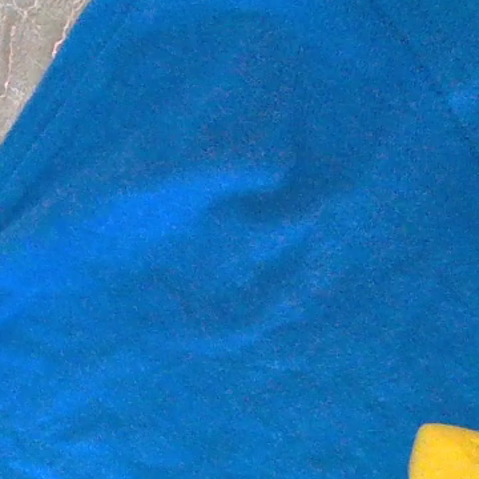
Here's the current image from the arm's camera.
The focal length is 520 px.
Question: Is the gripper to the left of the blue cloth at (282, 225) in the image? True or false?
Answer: True.

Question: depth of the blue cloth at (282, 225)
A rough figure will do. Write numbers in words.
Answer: Fifteen centimetres.

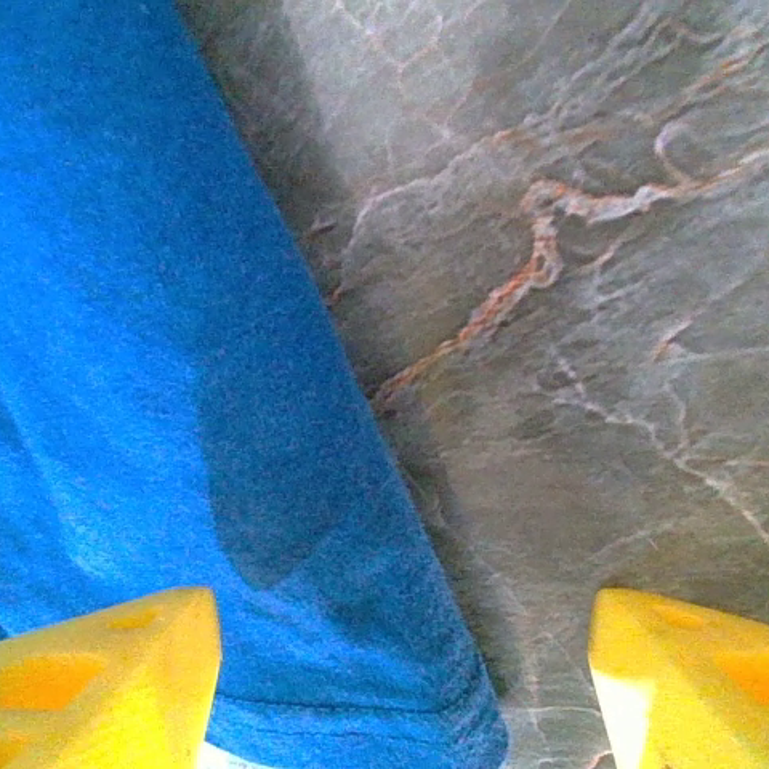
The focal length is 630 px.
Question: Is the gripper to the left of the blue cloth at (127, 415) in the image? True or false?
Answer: False.

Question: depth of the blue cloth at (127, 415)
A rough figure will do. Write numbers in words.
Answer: Eight centimetres.

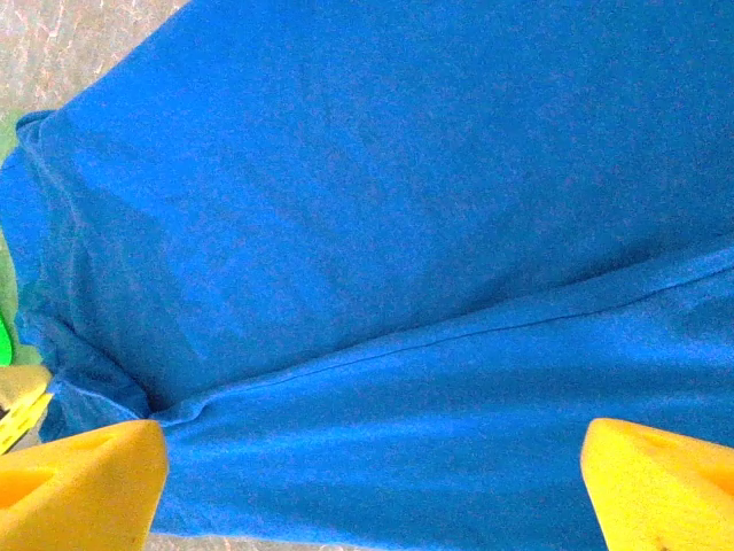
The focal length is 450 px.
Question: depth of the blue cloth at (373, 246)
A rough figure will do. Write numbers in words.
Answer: Twenty-two centimetres.

